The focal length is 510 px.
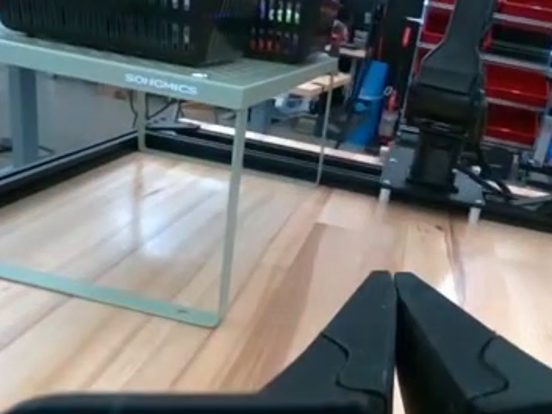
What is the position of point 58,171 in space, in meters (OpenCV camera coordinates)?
(-0.209, -0.035, 0.527)

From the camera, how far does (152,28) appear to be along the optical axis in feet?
1.020

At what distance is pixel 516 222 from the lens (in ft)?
1.870

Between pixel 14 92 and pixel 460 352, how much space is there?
114.04 inches

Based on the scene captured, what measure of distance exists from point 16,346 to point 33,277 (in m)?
0.072

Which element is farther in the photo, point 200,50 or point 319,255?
point 319,255

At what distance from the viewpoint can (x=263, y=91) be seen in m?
0.307

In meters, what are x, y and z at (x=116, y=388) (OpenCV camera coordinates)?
(-0.081, 0.093, 0.273)

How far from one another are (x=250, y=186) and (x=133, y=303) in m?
0.264

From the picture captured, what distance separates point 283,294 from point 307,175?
0.891 feet

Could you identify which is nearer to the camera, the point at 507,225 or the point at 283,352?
the point at 283,352

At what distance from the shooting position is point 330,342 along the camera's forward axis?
72mm

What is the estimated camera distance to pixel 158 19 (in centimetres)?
30.7

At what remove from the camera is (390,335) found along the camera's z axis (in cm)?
7.5

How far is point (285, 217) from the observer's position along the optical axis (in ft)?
1.668

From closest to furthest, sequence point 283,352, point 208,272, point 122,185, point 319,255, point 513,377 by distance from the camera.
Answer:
point 513,377 → point 283,352 → point 208,272 → point 319,255 → point 122,185

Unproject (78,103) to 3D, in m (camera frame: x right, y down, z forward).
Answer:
(-1.283, -0.681, 3.553)

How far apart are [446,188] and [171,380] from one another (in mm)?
414

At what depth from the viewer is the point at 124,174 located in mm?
573

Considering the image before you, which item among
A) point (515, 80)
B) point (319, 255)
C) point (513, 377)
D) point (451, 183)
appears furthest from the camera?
point (515, 80)

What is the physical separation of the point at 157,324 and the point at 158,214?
171 mm

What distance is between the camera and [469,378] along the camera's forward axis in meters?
0.059

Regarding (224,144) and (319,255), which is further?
(224,144)
